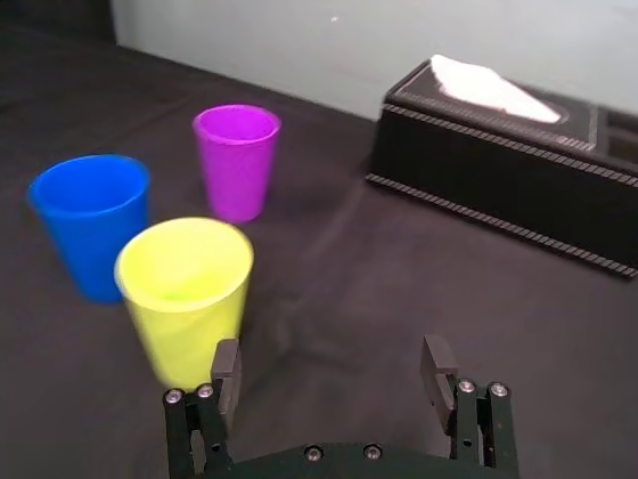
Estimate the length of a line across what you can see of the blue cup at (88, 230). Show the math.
Physical span ≈ 9.4 cm
Edge pixels: (88, 155), (88, 299)
Span in the image = 299 − 155 = 144 px
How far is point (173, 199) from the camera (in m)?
0.398
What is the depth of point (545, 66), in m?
0.668
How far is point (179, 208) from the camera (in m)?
0.388
